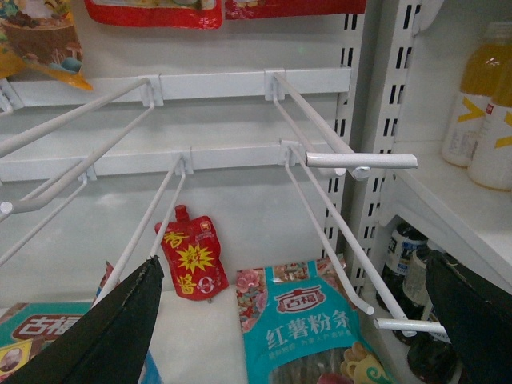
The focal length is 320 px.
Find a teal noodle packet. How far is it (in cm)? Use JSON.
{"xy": [299, 324], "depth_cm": 46.4}
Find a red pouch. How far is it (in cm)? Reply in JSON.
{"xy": [190, 246], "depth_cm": 52.7}
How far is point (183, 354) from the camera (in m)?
0.472
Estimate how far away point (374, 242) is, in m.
0.598
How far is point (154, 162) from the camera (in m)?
0.427
